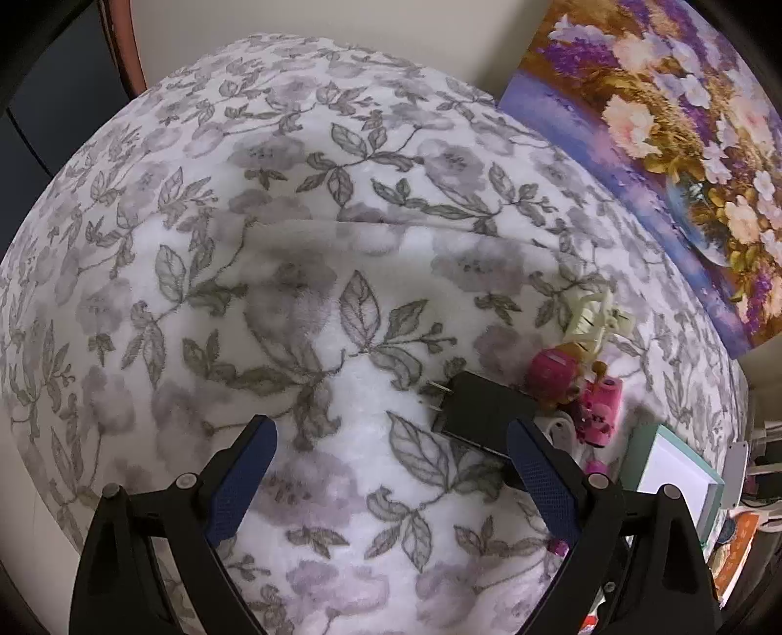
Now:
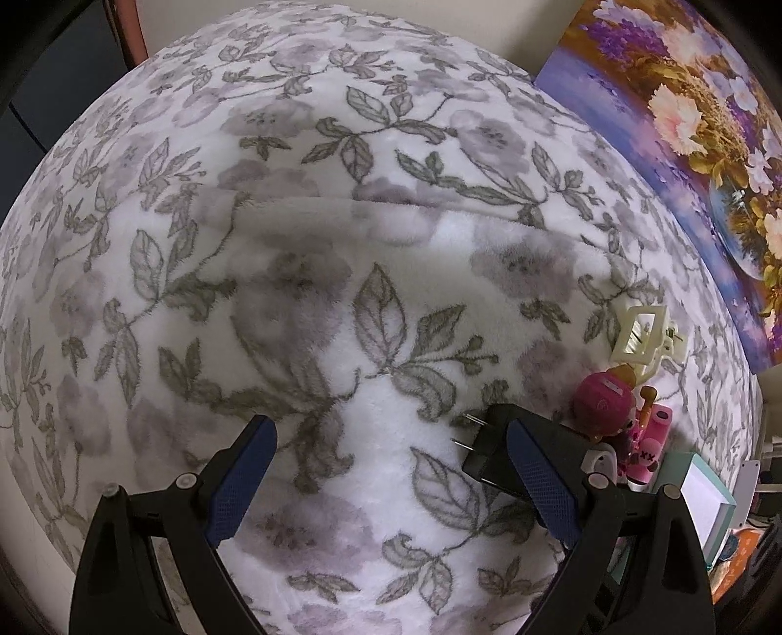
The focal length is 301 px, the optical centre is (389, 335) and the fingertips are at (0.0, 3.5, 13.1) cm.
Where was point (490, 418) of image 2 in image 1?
[453, 387]
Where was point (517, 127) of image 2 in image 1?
[478, 150]
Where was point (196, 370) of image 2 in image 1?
[215, 354]
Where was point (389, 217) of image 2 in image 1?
[365, 233]
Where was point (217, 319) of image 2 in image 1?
[232, 315]
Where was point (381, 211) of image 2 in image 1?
[359, 229]
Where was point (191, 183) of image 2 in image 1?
[207, 207]
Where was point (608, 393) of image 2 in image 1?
[553, 364]
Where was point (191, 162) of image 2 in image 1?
[204, 190]
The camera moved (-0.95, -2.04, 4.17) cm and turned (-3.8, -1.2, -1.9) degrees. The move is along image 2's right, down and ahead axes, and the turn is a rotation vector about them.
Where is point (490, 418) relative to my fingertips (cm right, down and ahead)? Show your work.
In image 1: (453, 387)
Lens distortion: too large to triangulate
Depth ~ 13.9 cm
Right of the camera ~ 5.0 cm
Down from the camera ~ 4.1 cm
Offset = (right, down, depth) - fingertips = (5.0, 4.1, 13.9) - (0.0, 3.5, 13.1) = (5.0, 0.6, 0.8) cm
Between the fingers? no
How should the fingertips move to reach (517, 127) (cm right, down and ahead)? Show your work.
In image 1: (478, 150)
Lens distortion: too large to triangulate
Depth ~ 19.5 cm
Right of the camera ~ 11.0 cm
Down from the camera ~ -17.9 cm
Offset = (right, down, depth) - fingertips = (11.0, -17.9, 19.5) - (0.0, 3.5, 13.1) = (11.0, -21.4, 6.4) cm
Between the fingers? no
